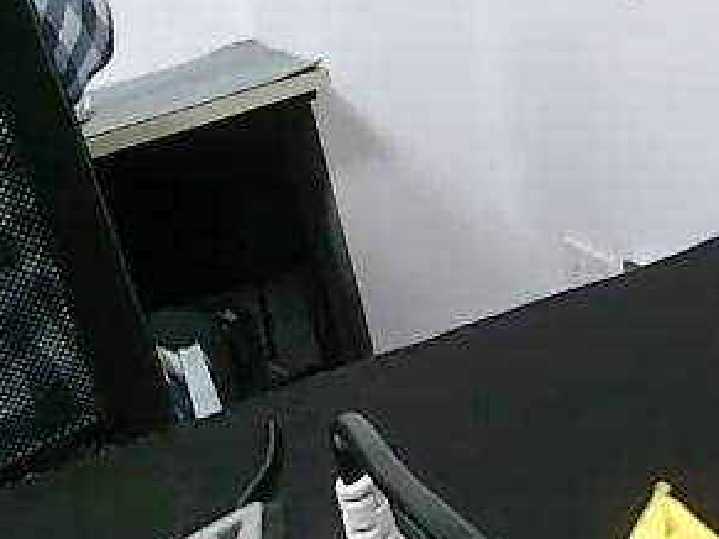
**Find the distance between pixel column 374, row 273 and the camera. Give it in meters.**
Roughly 1.752 m from the viewpoint.

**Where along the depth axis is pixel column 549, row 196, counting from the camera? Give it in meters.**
1.667 m or so.

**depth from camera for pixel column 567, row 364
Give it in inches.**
It's roughly 14.6 in from the lens.

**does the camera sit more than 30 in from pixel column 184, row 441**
no

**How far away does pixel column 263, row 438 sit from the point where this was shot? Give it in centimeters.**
I'd estimate 37.2 cm.

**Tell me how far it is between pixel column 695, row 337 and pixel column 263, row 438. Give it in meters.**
About 0.146 m.

